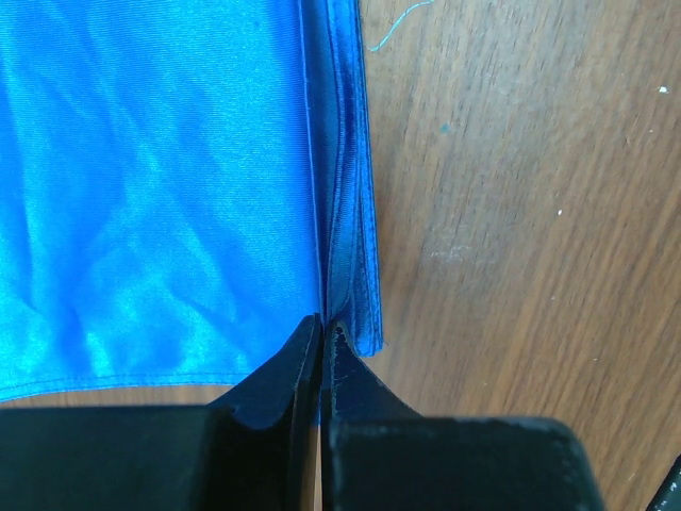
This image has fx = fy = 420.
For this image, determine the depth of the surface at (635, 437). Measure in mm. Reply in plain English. The camera sees the surface at (635, 437) at a depth of 184 millimeters.
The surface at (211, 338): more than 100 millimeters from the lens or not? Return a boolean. true
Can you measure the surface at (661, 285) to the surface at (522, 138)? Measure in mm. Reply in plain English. The segment joining the surface at (661, 285) and the surface at (522, 138) has a length of 81 millimeters.
